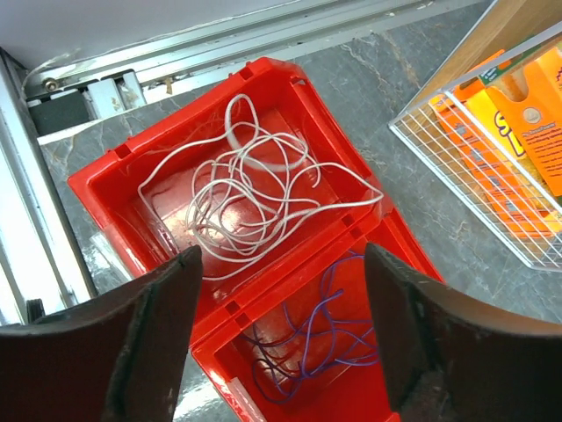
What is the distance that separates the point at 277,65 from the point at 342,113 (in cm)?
9.8

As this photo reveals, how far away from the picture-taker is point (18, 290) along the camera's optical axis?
9.77 inches

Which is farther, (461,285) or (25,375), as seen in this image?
(461,285)

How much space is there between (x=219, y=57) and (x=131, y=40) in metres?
0.079

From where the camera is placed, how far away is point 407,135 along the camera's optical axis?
0.311m

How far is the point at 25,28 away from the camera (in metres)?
0.257

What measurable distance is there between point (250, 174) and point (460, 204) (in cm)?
19.8

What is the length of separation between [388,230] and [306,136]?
0.323 ft

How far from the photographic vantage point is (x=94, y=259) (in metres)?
0.260

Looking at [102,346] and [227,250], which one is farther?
[227,250]

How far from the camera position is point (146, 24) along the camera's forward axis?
0.973 ft

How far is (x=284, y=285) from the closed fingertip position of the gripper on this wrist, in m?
0.061

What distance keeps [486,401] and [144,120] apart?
282mm

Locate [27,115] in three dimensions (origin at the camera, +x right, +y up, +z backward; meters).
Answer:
(-0.203, 0.076, -0.268)

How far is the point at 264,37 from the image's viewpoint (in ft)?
1.032

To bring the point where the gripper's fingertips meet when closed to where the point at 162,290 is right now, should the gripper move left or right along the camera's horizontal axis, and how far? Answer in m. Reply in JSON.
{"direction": "left", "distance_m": 0.035}

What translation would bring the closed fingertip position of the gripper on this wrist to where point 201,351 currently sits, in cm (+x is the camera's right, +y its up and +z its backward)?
(-4.6, -5.9, -4.5)

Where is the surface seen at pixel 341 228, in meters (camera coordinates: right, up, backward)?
(0.034, -0.010, -0.214)

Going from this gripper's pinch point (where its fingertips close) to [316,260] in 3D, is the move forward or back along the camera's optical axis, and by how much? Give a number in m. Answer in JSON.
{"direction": "forward", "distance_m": 0.060}

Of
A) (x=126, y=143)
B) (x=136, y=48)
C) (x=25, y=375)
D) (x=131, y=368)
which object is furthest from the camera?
(x=136, y=48)

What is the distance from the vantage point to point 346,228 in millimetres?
215

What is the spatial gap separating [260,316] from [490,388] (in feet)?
0.503

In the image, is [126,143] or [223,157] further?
[223,157]

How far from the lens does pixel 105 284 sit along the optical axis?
26.1 cm

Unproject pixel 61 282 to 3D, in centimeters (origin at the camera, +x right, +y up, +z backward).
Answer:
(-16.8, -5.3, -25.5)

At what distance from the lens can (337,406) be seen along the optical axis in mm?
253

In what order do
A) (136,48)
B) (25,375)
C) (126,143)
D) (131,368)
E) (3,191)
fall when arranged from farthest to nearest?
1. (136,48)
2. (3,191)
3. (126,143)
4. (131,368)
5. (25,375)
